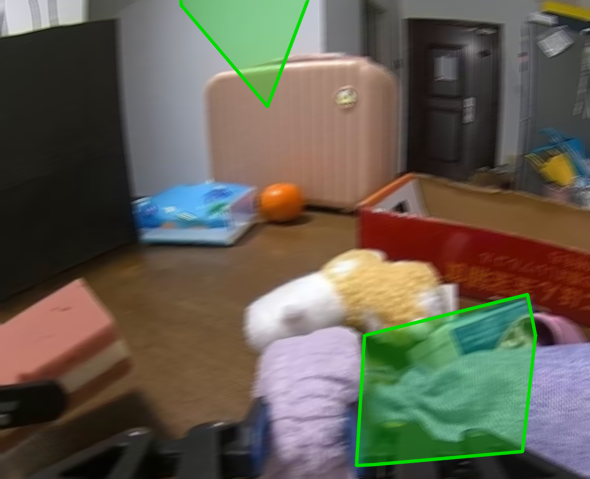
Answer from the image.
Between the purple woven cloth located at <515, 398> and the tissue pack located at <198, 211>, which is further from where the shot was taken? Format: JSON {"estimate": "tissue pack"}
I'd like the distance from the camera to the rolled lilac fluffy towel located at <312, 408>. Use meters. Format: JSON {"estimate_m": 0.118}
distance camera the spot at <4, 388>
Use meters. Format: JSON {"estimate_m": 0.114}
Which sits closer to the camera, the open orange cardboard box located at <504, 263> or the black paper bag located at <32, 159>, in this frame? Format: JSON {"estimate": "open orange cardboard box"}
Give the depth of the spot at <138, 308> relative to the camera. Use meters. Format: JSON {"estimate_m": 0.338}
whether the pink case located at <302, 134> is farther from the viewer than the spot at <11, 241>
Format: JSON {"estimate": true}
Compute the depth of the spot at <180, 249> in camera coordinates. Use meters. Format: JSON {"estimate_m": 0.477}
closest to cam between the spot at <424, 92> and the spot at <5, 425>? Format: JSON {"estimate": "spot at <5, 425>"}
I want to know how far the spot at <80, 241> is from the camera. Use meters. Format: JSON {"estimate_m": 0.454}
